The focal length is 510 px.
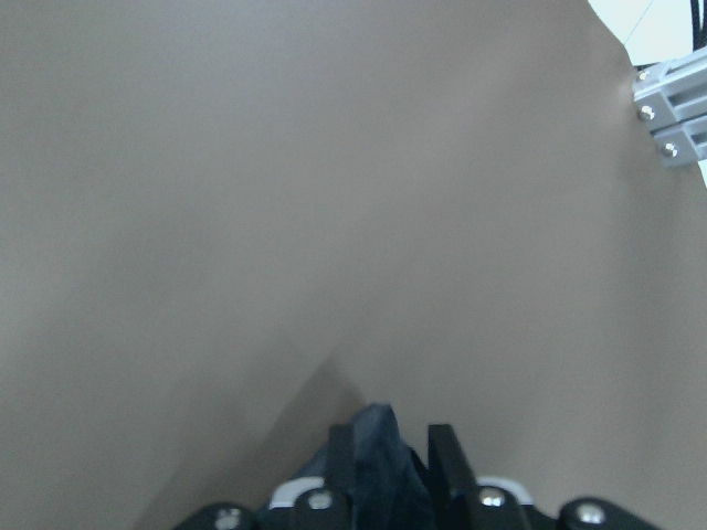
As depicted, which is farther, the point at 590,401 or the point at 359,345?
the point at 590,401

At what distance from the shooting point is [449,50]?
0.28 metres

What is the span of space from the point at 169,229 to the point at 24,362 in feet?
0.22

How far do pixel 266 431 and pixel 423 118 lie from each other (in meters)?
0.17

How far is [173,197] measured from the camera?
199 mm

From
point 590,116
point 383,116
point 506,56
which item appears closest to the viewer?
point 383,116

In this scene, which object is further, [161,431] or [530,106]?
[530,106]

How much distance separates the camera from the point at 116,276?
186 millimetres

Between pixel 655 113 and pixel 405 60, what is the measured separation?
0.661ft

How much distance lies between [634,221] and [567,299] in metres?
0.09

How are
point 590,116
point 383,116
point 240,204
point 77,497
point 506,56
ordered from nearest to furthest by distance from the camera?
point 77,497 → point 240,204 → point 383,116 → point 506,56 → point 590,116

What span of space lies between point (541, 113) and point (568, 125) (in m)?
0.02

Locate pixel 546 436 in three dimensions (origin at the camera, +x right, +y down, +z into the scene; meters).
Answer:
(0.104, 0.091, 0.277)

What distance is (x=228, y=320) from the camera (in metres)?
0.20

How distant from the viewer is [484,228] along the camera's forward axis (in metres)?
0.28

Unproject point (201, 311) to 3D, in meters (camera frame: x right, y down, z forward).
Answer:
(-0.059, 0.017, 0.198)

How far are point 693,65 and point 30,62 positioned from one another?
1.225 feet

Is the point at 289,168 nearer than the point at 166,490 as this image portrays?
No

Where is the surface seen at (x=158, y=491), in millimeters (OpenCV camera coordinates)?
(-69, 80, 182)

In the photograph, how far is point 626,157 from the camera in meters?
0.35

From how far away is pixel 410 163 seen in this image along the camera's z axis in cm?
25.7

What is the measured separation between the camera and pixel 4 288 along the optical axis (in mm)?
169

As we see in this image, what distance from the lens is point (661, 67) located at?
35.5 cm
